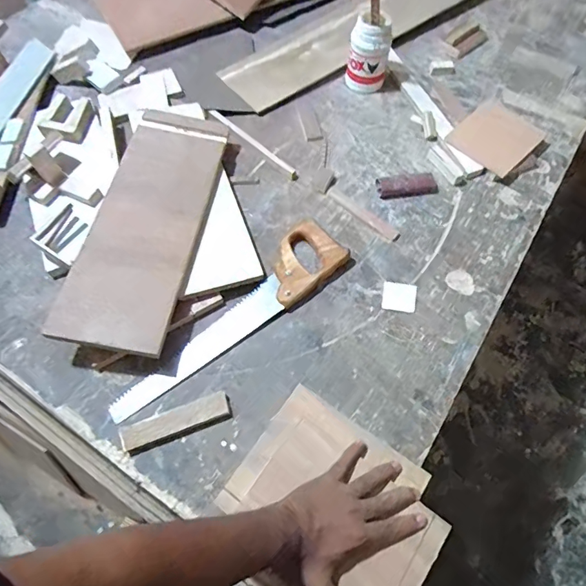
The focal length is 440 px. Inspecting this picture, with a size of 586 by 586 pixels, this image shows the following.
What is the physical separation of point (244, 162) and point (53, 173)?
334 mm

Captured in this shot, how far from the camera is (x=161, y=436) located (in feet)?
1.94

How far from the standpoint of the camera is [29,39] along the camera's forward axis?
2.705ft

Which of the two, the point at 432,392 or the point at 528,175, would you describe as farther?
the point at 528,175

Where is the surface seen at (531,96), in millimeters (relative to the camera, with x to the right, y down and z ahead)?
(495, -408, 918)

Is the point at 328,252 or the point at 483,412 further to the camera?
the point at 483,412

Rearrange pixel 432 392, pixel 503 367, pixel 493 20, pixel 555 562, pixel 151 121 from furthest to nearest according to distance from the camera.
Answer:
pixel 503 367
pixel 555 562
pixel 493 20
pixel 151 121
pixel 432 392

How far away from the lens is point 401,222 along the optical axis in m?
0.77

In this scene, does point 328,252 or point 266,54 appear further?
point 266,54

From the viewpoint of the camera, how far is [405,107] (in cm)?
87.3

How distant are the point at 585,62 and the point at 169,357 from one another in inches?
41.71

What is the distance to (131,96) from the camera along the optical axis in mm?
857

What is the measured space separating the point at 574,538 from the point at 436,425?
103.8 centimetres

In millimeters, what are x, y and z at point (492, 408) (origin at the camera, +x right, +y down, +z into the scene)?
(645, 374, 1428)

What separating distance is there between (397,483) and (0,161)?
2.705ft

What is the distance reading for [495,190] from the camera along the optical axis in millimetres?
806

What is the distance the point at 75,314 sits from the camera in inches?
24.51

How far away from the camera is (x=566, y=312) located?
157.8 cm

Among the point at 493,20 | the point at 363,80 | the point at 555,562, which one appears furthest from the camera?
the point at 555,562

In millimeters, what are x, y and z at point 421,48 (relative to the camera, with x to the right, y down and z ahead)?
(284, -543, 981)

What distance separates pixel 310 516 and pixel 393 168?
0.60 meters

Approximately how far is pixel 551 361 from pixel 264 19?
1350 mm

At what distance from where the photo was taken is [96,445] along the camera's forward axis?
0.59 m
